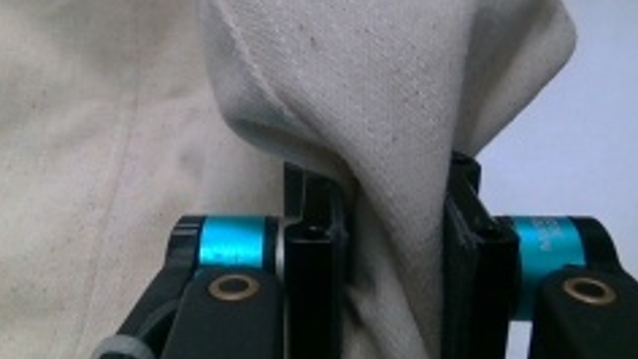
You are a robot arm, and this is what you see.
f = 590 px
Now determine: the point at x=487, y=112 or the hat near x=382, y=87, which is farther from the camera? Between the point at x=487, y=112 and the hat near x=382, y=87, the greater distance from the camera belongs to the point at x=487, y=112.
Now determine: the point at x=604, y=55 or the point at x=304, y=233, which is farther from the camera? Between the point at x=604, y=55 and the point at x=304, y=233, the greater distance from the camera belongs to the point at x=604, y=55.
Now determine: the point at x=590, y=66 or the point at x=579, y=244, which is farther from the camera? Between the point at x=590, y=66 and the point at x=579, y=244, the greater distance from the camera belongs to the point at x=590, y=66.
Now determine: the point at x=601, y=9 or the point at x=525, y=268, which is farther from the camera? Between the point at x=601, y=9 and the point at x=525, y=268, the greater distance from the camera belongs to the point at x=601, y=9.
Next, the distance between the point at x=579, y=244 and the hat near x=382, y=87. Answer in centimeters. Measured point to point, the point at x=579, y=244 and the hat near x=382, y=87 are 3.7 cm apart.
